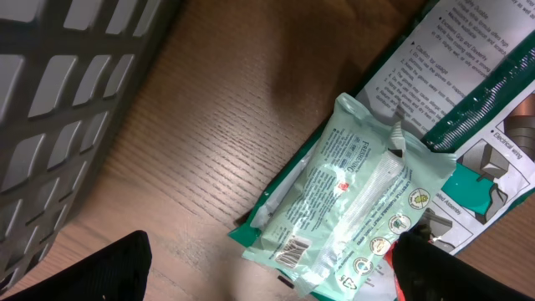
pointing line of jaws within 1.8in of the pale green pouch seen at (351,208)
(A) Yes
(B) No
B
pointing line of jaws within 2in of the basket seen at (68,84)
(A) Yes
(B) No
B
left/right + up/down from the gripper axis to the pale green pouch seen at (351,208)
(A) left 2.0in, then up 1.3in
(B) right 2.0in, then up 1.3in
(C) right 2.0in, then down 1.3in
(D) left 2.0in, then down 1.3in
C
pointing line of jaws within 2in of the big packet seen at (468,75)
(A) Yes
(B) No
B
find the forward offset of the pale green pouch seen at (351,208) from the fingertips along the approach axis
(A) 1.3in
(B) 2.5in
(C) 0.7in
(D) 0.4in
B
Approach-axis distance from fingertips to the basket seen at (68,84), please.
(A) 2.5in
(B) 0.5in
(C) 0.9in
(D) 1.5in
D
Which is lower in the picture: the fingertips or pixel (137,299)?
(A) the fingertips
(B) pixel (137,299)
B
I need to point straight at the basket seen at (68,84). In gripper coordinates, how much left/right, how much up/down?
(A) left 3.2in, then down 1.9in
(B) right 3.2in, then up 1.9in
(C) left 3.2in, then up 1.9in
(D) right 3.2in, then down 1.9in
C
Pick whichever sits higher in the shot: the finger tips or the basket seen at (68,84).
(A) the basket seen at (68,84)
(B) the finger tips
A
